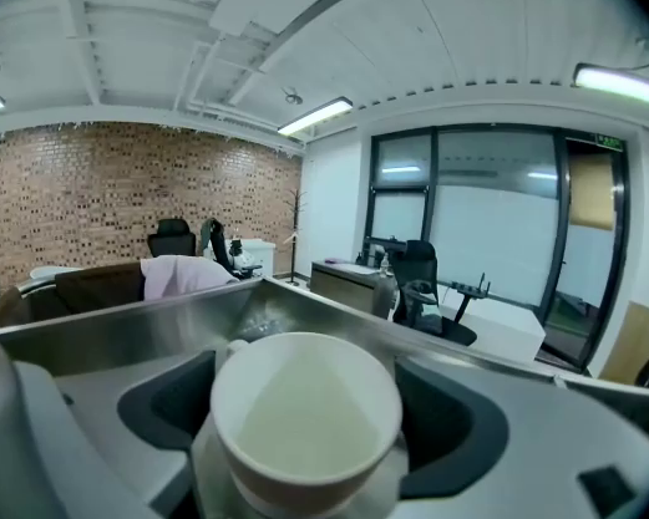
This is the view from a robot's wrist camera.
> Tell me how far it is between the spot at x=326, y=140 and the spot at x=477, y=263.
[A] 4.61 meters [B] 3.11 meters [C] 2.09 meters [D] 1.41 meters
B
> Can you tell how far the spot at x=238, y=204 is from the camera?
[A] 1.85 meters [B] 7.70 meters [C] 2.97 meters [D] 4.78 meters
C
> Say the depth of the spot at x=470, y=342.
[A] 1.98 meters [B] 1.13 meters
B
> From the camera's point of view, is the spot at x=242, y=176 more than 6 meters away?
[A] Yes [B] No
B
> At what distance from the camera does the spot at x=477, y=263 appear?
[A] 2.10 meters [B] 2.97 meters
A
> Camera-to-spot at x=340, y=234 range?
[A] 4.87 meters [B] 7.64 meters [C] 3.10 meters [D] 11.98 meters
C
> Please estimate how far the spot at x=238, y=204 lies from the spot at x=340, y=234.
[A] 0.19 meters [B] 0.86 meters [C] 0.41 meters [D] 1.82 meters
D
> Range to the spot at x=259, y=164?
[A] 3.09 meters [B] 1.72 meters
A
